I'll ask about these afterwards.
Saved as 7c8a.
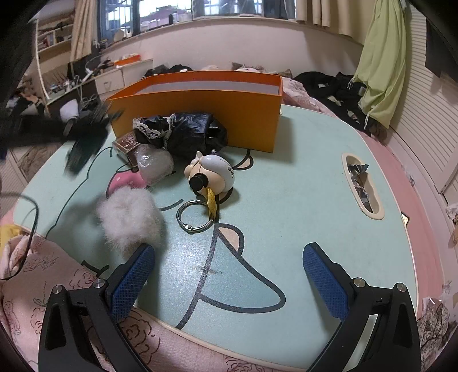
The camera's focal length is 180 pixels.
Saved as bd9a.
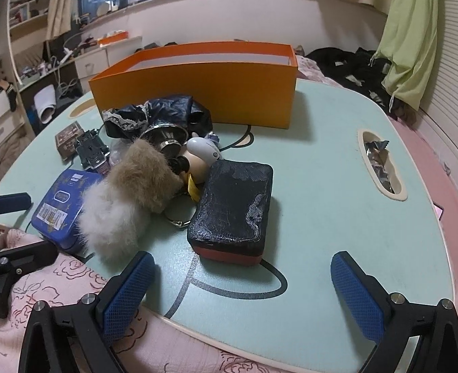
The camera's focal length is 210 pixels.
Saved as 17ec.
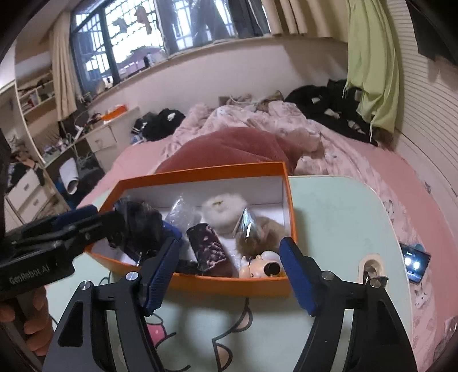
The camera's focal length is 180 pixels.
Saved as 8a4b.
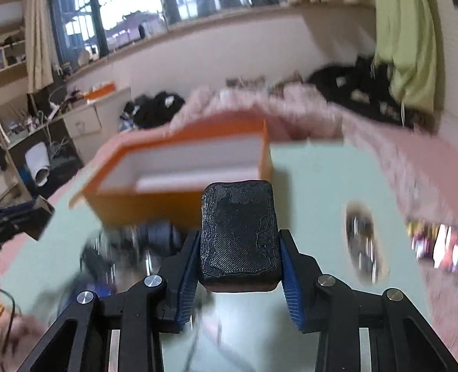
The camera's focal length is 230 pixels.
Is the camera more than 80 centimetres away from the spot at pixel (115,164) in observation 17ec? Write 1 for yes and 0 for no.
1
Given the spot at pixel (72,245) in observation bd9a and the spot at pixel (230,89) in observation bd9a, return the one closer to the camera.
The spot at pixel (72,245) in observation bd9a
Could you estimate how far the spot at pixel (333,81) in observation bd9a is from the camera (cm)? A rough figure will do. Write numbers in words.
Seventy-nine centimetres
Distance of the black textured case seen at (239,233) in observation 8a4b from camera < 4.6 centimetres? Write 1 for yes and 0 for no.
0
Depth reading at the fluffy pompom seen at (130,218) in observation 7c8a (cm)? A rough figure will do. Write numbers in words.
Eleven centimetres
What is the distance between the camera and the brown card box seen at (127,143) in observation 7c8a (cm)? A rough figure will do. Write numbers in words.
Eighteen centimetres
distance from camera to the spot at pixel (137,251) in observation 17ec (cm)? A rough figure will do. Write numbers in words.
Sixteen centimetres
